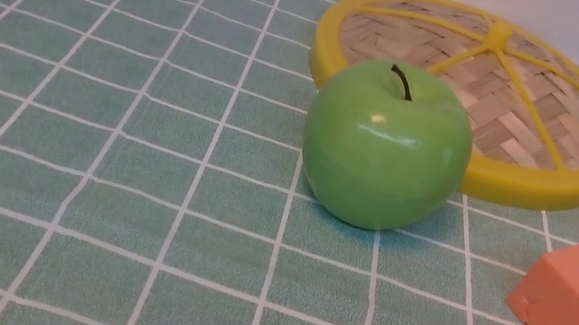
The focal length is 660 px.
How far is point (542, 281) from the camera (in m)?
0.305
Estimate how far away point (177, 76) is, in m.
0.391
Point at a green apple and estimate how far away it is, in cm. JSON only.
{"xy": [386, 147], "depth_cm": 29.4}
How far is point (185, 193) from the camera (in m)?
0.322
